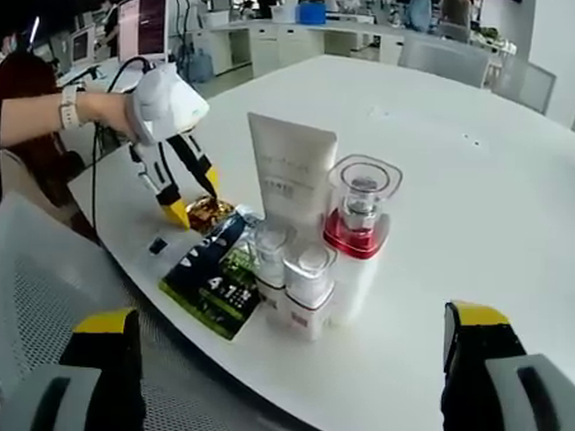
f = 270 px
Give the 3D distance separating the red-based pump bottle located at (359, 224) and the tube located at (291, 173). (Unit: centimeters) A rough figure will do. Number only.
5
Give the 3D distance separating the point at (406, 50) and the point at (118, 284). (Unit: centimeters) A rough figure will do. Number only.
136
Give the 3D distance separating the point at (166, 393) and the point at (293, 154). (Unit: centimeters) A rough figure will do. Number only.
25
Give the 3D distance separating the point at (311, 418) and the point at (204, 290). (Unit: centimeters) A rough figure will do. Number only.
17
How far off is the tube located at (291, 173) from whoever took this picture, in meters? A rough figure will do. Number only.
0.16
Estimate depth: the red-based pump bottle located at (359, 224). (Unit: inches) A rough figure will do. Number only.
6
